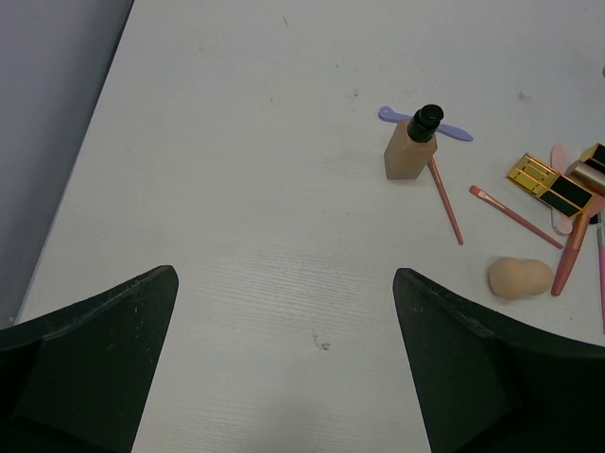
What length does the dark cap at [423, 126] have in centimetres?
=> 3 cm
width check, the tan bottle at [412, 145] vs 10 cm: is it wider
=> no
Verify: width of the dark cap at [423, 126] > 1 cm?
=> yes
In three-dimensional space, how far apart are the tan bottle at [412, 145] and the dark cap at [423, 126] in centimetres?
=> 2 cm
